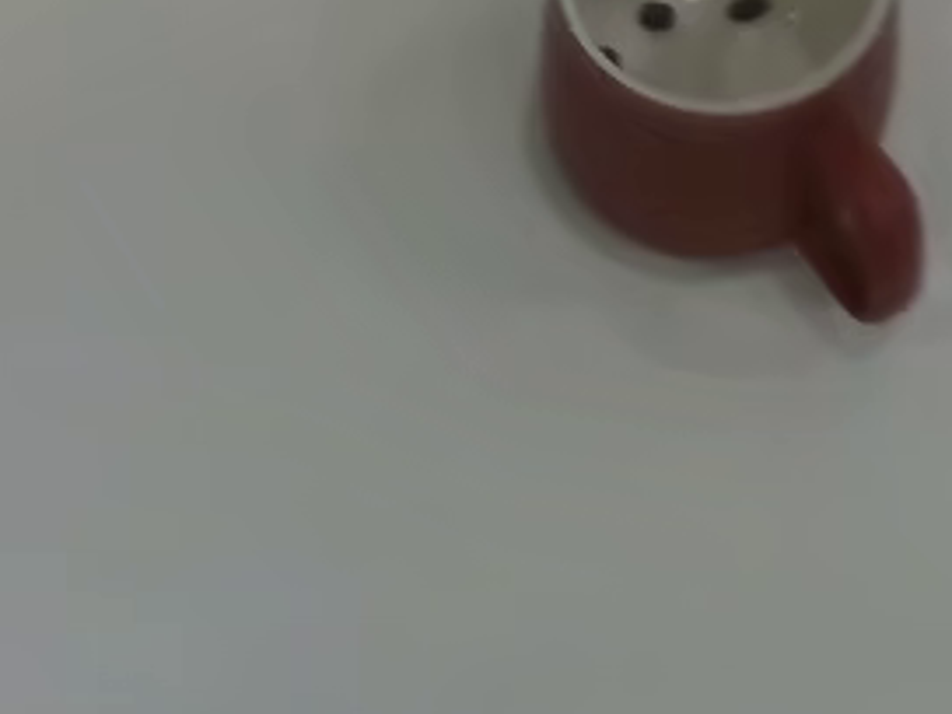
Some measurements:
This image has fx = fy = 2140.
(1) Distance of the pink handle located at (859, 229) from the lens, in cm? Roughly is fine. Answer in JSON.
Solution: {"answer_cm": 52}
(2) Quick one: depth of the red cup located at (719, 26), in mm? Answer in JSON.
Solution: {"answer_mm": 564}
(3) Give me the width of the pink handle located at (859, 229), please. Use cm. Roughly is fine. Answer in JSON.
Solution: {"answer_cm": 3}
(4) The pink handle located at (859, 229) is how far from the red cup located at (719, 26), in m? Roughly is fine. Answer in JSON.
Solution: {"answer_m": 0.08}
